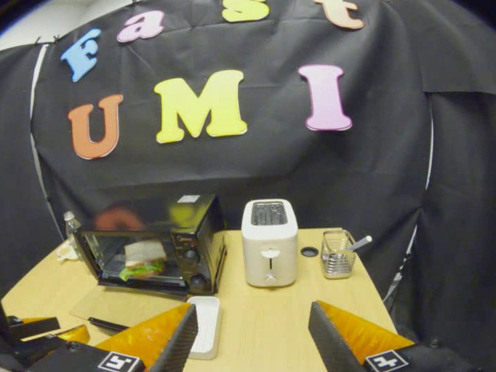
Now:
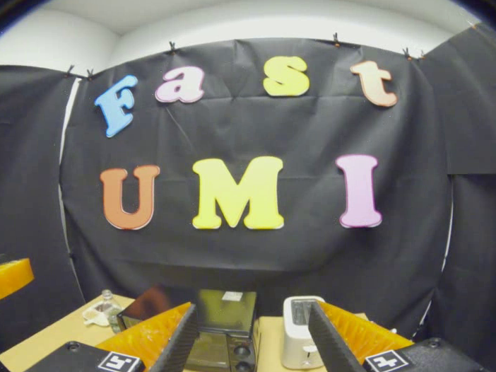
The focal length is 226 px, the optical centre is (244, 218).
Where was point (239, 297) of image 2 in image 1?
[195, 199]
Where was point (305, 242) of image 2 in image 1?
[271, 147]
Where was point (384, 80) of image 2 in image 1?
[350, 10]
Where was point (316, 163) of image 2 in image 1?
[278, 73]
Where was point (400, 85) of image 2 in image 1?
[367, 15]
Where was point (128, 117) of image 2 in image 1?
[92, 61]
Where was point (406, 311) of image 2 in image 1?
[390, 232]
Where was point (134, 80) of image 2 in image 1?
[97, 32]
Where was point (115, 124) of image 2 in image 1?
[80, 70]
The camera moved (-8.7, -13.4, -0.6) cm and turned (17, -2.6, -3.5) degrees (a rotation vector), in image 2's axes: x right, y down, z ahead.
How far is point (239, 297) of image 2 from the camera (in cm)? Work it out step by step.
In image 1: (195, 199)
Lens distortion: too large to triangulate
Depth ≈ 58.1 cm
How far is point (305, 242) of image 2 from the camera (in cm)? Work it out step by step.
In image 1: (271, 147)
Lens distortion: too large to triangulate
Depth ≈ 80.9 cm
